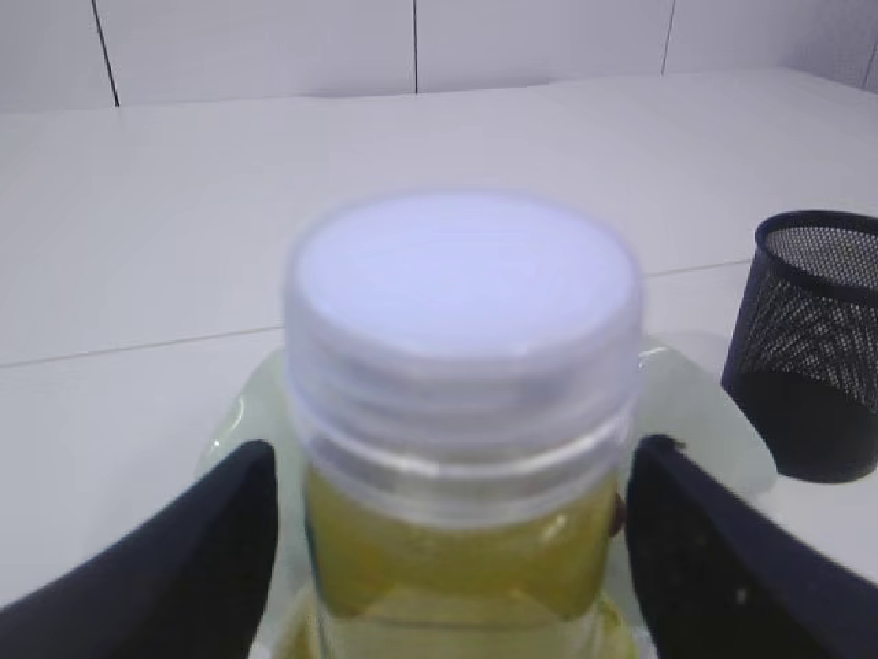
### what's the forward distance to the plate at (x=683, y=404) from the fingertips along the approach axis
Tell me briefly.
Approx. 16.6 cm.

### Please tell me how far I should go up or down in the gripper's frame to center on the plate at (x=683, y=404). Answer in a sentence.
In the tool frame, the vertical correction needed to align with the plate at (x=683, y=404) is 7.6 cm down.

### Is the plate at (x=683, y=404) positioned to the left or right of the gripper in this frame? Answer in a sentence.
Pretty sure it's right.

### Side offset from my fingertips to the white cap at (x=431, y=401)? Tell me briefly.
Should be 0.3 cm left.

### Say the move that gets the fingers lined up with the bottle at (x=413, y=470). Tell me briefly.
0.5 cm left and 3.4 cm up, then it's aligned.

